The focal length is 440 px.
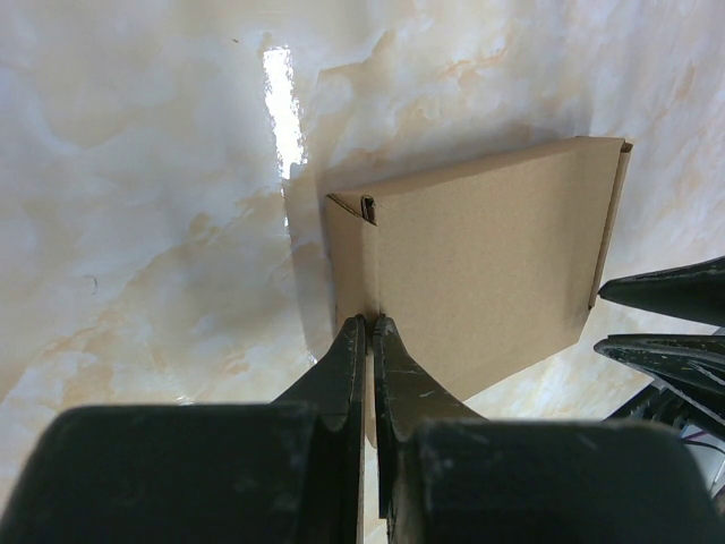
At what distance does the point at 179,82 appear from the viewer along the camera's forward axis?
0.110 meters

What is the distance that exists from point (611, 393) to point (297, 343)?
1.057ft

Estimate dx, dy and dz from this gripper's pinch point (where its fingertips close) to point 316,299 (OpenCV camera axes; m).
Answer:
(-0.020, -0.009, 0.012)

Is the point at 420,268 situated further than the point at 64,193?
Yes

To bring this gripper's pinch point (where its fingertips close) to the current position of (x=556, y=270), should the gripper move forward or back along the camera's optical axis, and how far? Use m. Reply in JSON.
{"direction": "forward", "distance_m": 0.042}

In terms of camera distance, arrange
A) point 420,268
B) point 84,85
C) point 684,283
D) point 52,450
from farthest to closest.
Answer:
point 684,283, point 420,268, point 84,85, point 52,450

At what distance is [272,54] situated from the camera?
12.0cm

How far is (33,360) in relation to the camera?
0.116m

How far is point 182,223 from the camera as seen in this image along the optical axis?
12.4 centimetres

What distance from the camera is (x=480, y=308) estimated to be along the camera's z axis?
172 millimetres

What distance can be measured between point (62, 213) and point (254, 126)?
0.053 m

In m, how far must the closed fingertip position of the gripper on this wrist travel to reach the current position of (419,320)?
0.018

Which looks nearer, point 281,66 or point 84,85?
point 84,85

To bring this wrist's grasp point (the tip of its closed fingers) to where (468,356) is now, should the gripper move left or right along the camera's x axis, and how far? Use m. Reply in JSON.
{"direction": "right", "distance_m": 0.040}

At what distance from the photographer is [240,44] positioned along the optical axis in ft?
0.377

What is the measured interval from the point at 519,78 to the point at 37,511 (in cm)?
19.1

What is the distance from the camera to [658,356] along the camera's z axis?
7.61 inches

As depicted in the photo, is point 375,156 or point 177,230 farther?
point 375,156

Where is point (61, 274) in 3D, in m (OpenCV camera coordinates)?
(-0.079, 0.001, 0.112)

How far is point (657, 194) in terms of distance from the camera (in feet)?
0.916

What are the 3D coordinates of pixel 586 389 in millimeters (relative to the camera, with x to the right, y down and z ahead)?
(168, 90, 339)

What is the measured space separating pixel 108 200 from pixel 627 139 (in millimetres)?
245

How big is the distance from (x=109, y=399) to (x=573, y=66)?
218mm

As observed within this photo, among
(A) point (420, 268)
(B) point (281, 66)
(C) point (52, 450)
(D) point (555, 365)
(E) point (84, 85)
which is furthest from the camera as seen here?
(D) point (555, 365)

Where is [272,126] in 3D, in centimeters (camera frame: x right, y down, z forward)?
(-2.8, -4.2, 12.8)

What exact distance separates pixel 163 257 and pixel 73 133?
0.125 ft

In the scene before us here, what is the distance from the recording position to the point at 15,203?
10.2 centimetres
